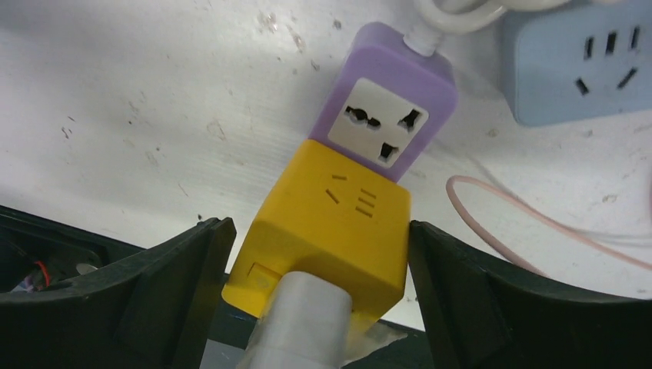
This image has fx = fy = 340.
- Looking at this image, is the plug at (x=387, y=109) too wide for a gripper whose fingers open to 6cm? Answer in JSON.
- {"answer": false}
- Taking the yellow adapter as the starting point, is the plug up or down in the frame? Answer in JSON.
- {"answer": "up"}
